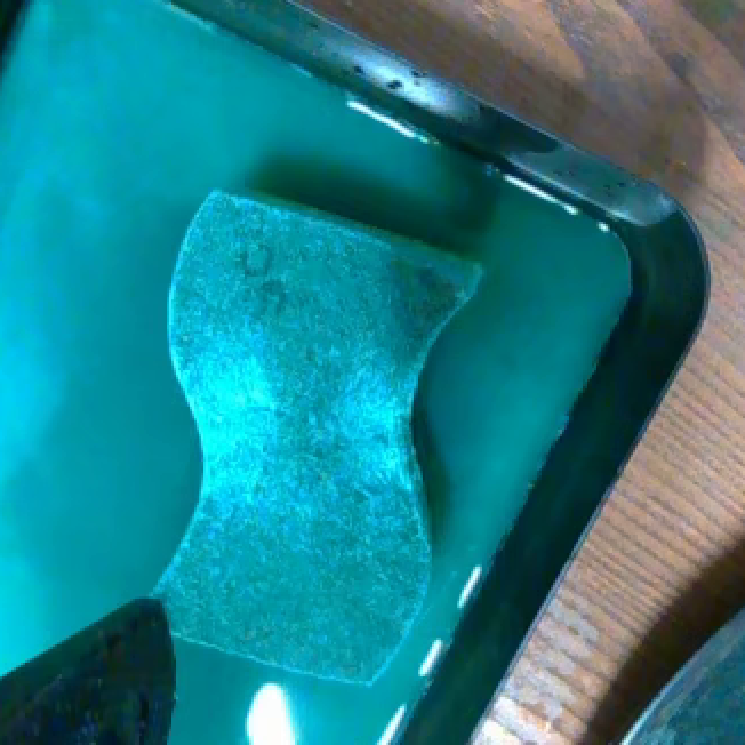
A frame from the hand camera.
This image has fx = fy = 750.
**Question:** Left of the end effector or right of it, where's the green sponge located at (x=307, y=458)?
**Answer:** Left

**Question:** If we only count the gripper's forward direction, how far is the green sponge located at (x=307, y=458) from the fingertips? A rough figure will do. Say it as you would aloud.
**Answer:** Eighty-five millimetres

